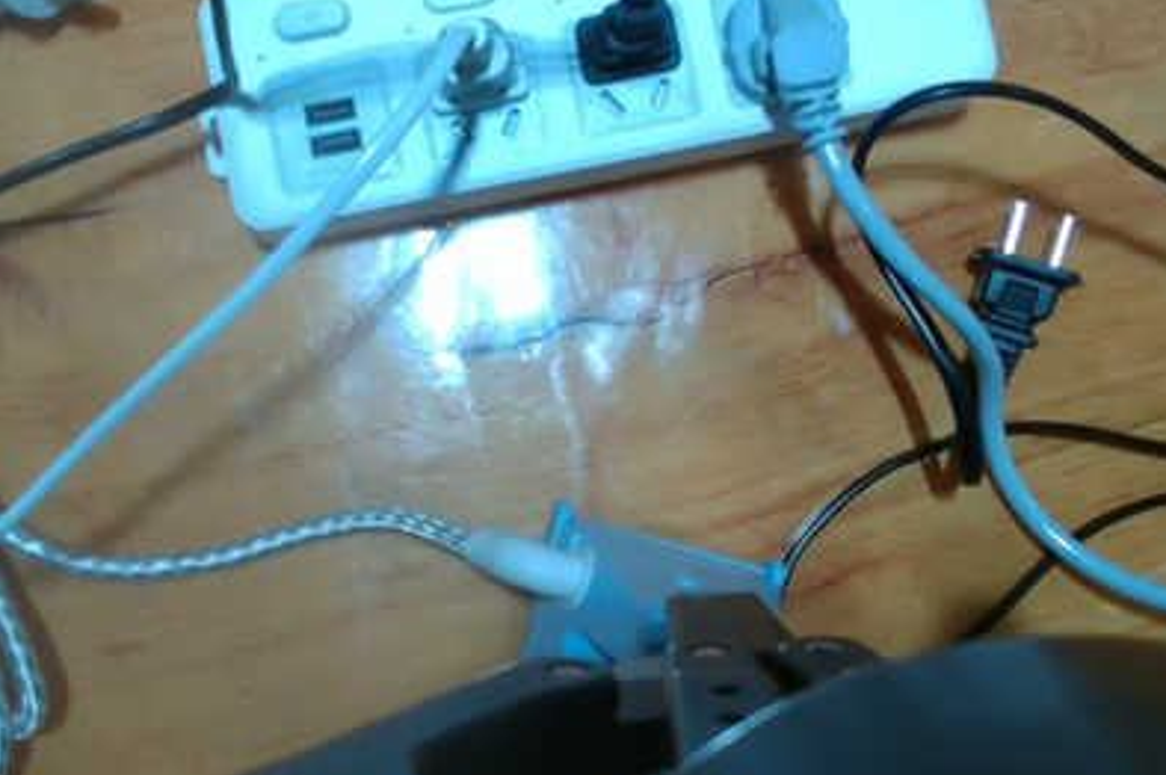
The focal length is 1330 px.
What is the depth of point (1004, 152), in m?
0.396
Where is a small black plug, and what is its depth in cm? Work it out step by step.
Location: (1019, 288)
Edges: (975, 252), (1053, 306)
Apparent span = √((1053 - 975)² + (306 - 252)²) = 95 px
Physical span ≈ 2.6 cm
Depth = focal length · physical span / apparent span = 1330 · 2.6 / 95 = 36.4 cm
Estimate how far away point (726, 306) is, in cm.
39.3
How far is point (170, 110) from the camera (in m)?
0.373
